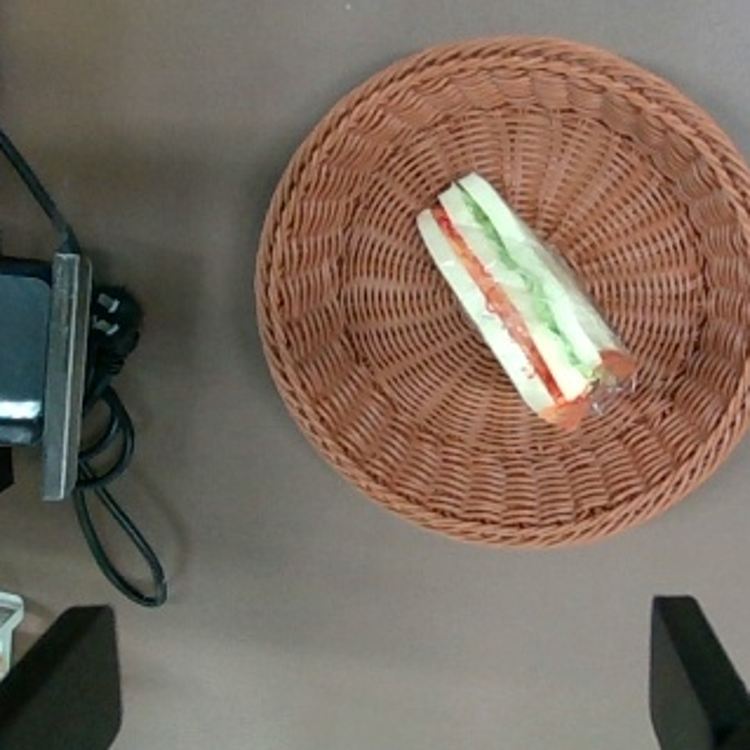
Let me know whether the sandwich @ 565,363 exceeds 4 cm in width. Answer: yep
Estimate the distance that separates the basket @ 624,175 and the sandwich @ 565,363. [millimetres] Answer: The distance from the basket @ 624,175 to the sandwich @ 565,363 is 132 mm.
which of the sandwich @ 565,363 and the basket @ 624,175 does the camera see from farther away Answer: Depth comparison of the sandwich @ 565,363 and the basket @ 624,175: the farther is the basket.
